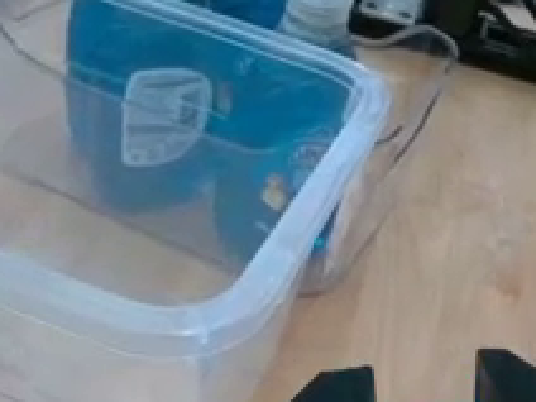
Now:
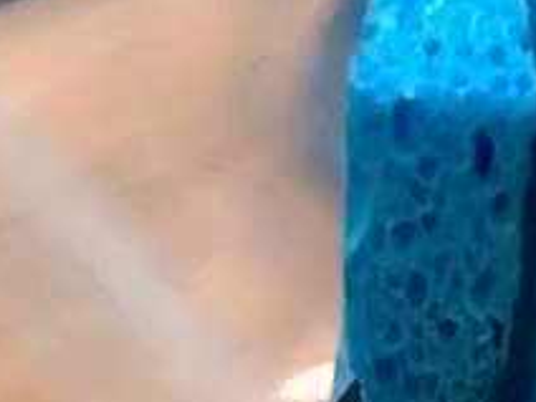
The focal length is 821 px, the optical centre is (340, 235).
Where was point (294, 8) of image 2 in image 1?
[28, 59]
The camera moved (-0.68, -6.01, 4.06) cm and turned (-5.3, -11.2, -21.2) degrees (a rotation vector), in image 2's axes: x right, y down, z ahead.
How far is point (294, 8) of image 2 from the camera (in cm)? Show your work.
Same point in image 1: (28, 59)
Lens distortion: small
Without the rotation = (28, 59) rotated by (5.3, 11.2, 21.2) degrees = (287, -83)
Disparity in y = -83 - 8 = -91 px
Pixels from centre = -83 - 235 = -318 px
Depth = (focal length * move down - pixels from centre * move ahead) / disparity = (821 * (-6.01) - (-318) * 4.06) / (-91) = (-4934.21 - (-1291.08)) / (-91) = -3643.13 / (-91) = 40.0 cm
